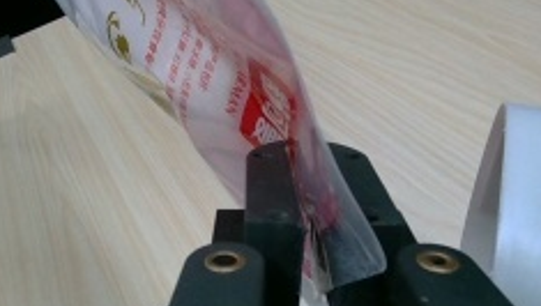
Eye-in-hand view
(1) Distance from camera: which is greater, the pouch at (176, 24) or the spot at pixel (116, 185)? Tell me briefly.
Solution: The more distant is the spot at pixel (116, 185).
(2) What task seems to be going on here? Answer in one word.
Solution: Grasping
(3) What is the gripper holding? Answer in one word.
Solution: Package
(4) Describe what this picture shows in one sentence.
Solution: A black two-fingered gripper is pinching a clear plastic package with red and gold printing above a light wood-grain surface, with a white object partly visible at the right.
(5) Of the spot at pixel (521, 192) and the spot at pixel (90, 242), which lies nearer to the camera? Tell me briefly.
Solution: The spot at pixel (521, 192) is closest.
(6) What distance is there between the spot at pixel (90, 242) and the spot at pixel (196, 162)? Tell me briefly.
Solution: 9.4 centimeters or so.
